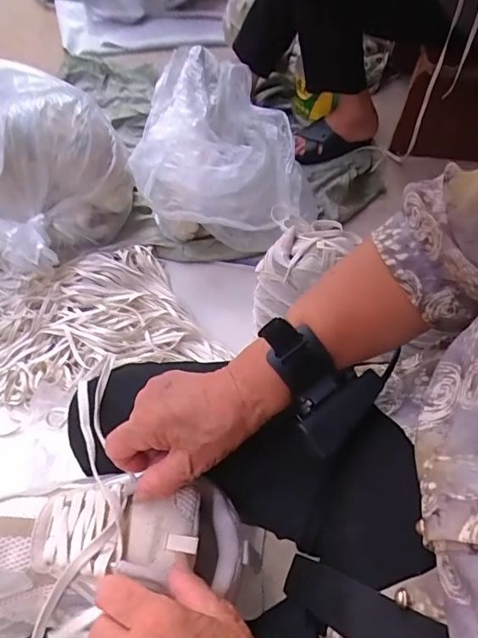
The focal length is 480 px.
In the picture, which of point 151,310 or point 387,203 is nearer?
point 151,310

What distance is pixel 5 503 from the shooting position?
1.199 feet

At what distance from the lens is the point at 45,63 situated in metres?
1.642

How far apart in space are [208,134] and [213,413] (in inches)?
32.45

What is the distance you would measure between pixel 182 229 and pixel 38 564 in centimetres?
80.1

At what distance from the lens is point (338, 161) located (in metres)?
1.249

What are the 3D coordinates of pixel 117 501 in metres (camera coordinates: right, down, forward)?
(-0.088, 0.132, 0.345)

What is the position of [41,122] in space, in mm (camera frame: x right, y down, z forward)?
(-364, -361, 880)

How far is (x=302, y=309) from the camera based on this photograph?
327 mm

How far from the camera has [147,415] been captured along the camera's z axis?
32.1 centimetres

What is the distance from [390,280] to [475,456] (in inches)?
4.94

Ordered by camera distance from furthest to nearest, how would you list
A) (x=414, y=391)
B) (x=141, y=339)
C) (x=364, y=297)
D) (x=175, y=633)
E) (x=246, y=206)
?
(x=246, y=206) > (x=141, y=339) > (x=414, y=391) > (x=364, y=297) > (x=175, y=633)

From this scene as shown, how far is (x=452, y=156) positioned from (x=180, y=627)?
1.372 m

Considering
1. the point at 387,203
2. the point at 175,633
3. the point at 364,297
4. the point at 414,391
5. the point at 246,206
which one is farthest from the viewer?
the point at 387,203

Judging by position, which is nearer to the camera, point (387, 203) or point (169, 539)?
point (169, 539)

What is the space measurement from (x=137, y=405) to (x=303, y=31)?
3.836 feet

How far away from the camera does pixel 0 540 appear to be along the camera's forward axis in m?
0.343

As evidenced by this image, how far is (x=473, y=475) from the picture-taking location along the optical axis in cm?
21.5

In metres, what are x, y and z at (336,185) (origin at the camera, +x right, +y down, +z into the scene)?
(0.226, -0.308, 1.104)

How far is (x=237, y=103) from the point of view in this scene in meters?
1.103

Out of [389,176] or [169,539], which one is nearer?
[169,539]

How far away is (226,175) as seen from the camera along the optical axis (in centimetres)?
93.0

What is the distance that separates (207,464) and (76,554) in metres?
0.112
